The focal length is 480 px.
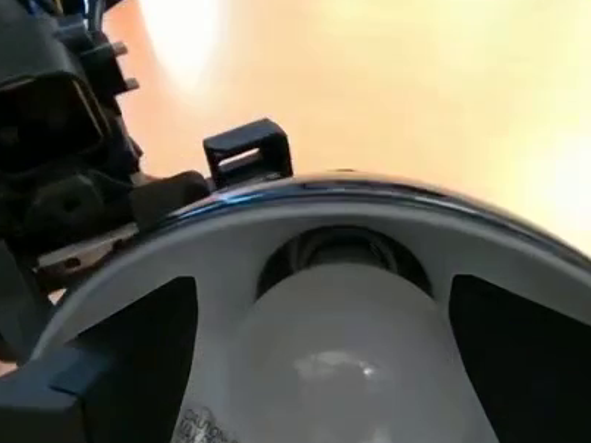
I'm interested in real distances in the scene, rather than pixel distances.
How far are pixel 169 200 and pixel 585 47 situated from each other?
876mm

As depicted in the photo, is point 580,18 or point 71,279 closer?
point 71,279

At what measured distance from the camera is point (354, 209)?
0.086 m

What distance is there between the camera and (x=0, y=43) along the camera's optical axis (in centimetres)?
16.0

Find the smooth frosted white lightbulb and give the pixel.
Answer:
(317, 352)

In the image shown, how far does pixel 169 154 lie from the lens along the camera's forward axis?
0.713 metres

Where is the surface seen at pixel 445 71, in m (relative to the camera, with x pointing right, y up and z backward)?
(0.249, 0.251, -0.794)

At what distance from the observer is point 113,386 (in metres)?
0.065

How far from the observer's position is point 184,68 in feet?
2.905

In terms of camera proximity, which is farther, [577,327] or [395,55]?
[395,55]

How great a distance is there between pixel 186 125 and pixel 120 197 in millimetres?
596

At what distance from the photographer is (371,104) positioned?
75.1 cm

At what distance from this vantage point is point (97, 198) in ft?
0.610

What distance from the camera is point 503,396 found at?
0.086 m

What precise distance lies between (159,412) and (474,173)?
2.016 feet

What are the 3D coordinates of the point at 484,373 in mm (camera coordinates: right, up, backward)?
(36, -29, -92)

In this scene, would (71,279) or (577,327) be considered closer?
(577,327)

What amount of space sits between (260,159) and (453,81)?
0.667 meters
